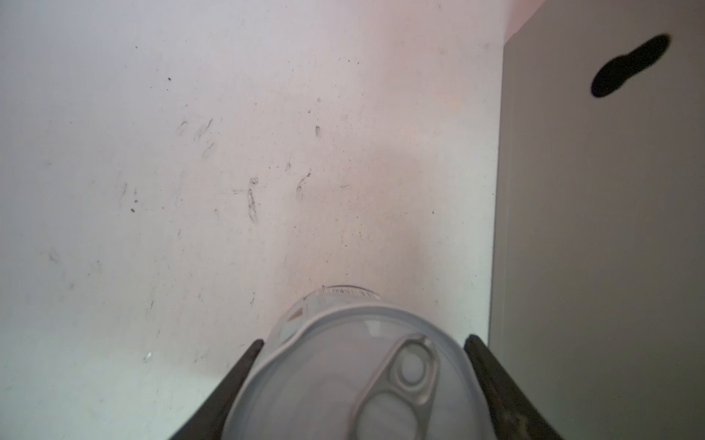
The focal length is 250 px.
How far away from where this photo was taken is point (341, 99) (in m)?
0.146

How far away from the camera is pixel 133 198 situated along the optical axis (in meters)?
0.120

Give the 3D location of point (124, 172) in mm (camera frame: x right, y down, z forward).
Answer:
(-113, -20, 121)

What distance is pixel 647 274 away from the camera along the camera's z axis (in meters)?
0.079

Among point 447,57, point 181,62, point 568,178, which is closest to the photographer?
point 568,178

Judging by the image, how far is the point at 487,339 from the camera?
0.135 metres

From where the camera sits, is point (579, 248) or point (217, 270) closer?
point (579, 248)

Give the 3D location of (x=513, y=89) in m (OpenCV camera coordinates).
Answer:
(0.100, -0.074, 0.155)

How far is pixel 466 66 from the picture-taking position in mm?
166

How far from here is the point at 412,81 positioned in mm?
157

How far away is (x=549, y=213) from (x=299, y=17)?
0.564 feet

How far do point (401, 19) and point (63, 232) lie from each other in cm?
21.5

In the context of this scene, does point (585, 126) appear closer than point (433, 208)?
Yes

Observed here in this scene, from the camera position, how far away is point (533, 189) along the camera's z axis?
127mm

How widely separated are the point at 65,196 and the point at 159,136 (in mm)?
47

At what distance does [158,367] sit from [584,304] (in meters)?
0.180

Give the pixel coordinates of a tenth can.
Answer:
[343,380]

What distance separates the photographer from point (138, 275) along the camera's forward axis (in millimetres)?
115
